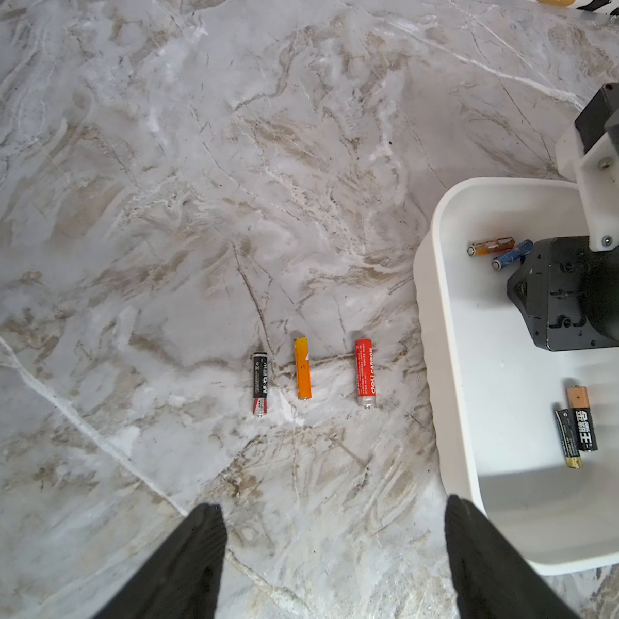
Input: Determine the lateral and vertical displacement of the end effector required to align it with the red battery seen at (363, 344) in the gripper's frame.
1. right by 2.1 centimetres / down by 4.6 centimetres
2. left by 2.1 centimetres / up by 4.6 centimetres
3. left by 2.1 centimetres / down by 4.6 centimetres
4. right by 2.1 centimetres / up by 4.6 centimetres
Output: 1
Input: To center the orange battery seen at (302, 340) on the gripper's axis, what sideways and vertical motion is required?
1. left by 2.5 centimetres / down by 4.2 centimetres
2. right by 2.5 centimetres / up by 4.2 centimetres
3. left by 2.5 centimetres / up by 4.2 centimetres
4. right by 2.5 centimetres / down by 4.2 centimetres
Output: 1
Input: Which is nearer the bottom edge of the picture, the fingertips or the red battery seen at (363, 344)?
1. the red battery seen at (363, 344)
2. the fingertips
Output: 2
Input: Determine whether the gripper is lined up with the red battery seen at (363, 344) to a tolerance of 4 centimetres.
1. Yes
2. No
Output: 2
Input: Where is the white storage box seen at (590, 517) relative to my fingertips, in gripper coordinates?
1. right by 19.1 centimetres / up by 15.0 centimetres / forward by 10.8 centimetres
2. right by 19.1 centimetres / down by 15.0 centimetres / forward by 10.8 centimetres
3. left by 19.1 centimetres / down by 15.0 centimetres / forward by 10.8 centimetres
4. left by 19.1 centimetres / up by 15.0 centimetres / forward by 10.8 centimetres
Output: 2
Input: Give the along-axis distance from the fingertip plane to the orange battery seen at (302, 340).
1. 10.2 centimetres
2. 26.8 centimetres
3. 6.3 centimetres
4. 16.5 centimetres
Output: 4
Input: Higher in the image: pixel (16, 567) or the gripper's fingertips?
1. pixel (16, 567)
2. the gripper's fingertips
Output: 2
